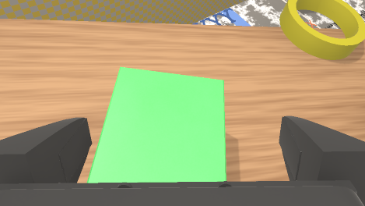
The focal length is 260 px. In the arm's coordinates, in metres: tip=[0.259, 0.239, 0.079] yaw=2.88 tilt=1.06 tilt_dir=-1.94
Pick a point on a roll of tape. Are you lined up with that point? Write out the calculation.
Roll of tape: pixel (315, 39)
Going straight down, the gripper lands at: (184, 134)
Error right in the picture ≈ 0.138 m
Error up in the picture ≈ 0.135 m
Picture right, in the arm's axes = (cos(yaw), sin(yaw)) = (cos(2.88), sin(2.88)) = (-0.966, 0.259)
Picture up, in the arm's axes = (-sin(yaw), cos(yaw)) = (-0.259, -0.966)
Move = error right · picture right + error up · picture up = 0.138 · (-0.966, 0.259) + 0.135 · (-0.259, -0.966) = (-0.168, -0.095) m
New position = tip + move = (0.259, 0.239) + (-0.168, -0.095) = (0.091, 0.144) m
Length of the move = √((-0.168)² + (-0.095)²) = 0.193 m
Lined up (within 0.02 m)? 0.193 ≥ 0.02, so no
